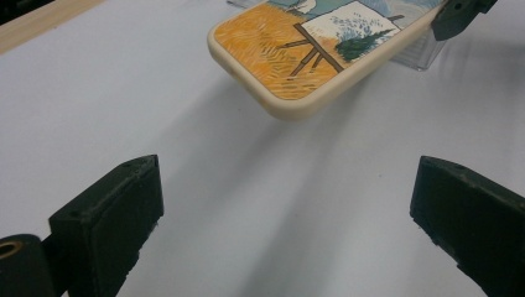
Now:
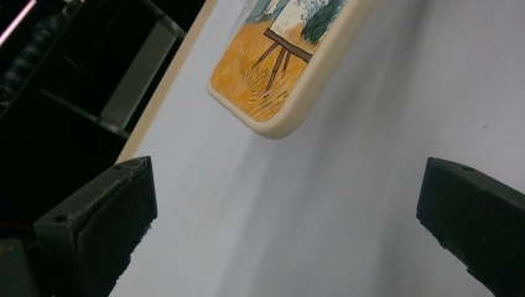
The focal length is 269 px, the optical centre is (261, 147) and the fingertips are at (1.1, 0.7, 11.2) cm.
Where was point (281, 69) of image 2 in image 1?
[310, 64]
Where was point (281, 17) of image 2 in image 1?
[315, 23]
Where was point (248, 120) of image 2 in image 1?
[263, 91]
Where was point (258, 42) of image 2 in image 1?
[285, 29]
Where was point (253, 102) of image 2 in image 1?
[273, 78]
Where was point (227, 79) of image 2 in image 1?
[240, 43]
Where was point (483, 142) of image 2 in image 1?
[376, 186]
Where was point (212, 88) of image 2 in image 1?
[216, 41]
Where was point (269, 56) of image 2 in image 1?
[298, 47]
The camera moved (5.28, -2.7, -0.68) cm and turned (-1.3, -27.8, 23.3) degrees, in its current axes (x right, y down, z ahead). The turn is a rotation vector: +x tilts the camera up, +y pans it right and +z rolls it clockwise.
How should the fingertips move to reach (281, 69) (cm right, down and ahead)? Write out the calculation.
In image 1: (310, 64)
Lens distortion: small
Without the rotation = (310, 64) rotated by (1.3, 27.8, -23.3) degrees = (416, -6)
Parallax in x = 416 - 281 = 135 px
Pixels from centre = 416 - 261 = 155 px
Depth = (focal length · move right - pixels from centre · move ahead) / parallax = (269 · 5.28 - 155 · (-0.68)) / 135 = (1420.32 - (-105.4)) / 135 = 1525.72 / 135 = 11.3 cm
Right of the camera = (x - centre x) · depth / focal length = (281 - 261) · 11.3 / 269 = 0.8 cm
Down from the camera = (y - centre y) · depth / focal length = (69 - 147) · 11.3 / 269 = -3.3 cm
From the fingertips = (right, down, depth) - fingertips = (0.8, -3.3, 11.3) - (1.1, 0.7, 11.2) = (-0.3, -4.0, 0.1) cm
Would closing now pinch that exact spot? no
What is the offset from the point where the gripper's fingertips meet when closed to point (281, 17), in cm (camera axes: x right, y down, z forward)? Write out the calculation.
In image 1: (315, 23)
Lens distortion: small
Without the rotation = (315, 23) rotated by (1.3, 27.8, -23.3) degrees = (402, -53)
Parallax in x = 402 - 281 = 121 px
Pixels from centre = 402 - 261 = 141 px
Depth = (focal length · move right - pixels from centre · move ahead) / parallax = (269 · 5.28 - 141 · (-0.68)) / 121 = (1420.32 - (-95.88)) / 121 = 1516.2 / 121 = 12.5 cm
Right of the camera = (x - centre x) · depth / focal length = (281 - 261) · 12.5 / 269 = 0.9 cm
Down from the camera = (y - centre y) · depth / focal length = (17 - 147) · 12.5 / 269 = -6.0 cm
From the fingertips = (right, down, depth) - fingertips = (0.9, -6.0, 12.5) - (1.1, 0.7, 11.2) = (-0.2, -6.7, 1.3) cm
Would closing now pinch that exact spot? no
